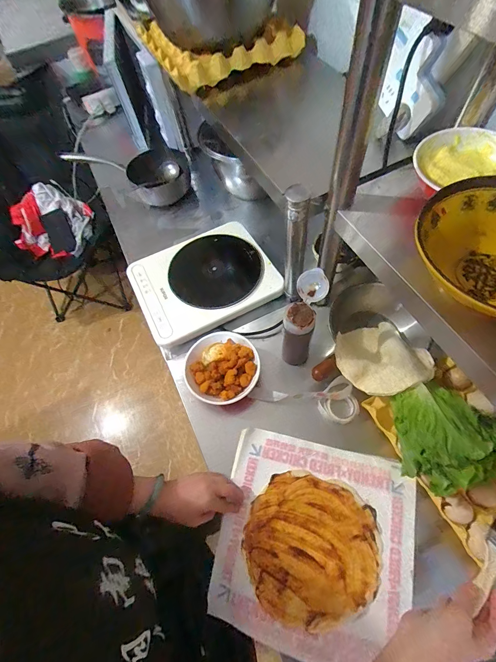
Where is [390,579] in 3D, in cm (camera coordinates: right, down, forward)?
(20.6, 35.9, 44.2)

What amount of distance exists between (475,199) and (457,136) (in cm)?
14.1

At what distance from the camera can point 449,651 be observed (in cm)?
31.8

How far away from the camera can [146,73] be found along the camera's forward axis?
2.682ft

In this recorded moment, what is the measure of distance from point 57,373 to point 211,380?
1260mm

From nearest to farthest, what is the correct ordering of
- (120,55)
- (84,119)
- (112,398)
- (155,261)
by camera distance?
(155,261)
(120,55)
(84,119)
(112,398)

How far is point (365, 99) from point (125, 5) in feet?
2.78

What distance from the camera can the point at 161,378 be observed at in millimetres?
1356

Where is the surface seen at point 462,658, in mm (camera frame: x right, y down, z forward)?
(224, 343, 320)

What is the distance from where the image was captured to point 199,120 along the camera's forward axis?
30.55 inches

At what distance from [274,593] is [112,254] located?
4.427 ft

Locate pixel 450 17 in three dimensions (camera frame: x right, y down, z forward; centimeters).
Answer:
(25.5, -39.5, 38.6)

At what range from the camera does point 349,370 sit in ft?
1.73

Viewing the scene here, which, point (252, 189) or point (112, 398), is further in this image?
point (112, 398)

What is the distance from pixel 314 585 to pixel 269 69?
975mm

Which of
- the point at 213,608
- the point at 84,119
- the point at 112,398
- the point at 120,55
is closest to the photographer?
the point at 213,608

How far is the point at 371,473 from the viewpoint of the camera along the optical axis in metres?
0.51

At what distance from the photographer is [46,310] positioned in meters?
1.62

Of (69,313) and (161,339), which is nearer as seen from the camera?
(161,339)

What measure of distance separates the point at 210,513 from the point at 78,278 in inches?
52.60

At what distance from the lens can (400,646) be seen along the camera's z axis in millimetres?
326

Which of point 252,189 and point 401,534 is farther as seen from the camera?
point 252,189

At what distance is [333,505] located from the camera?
48.9cm
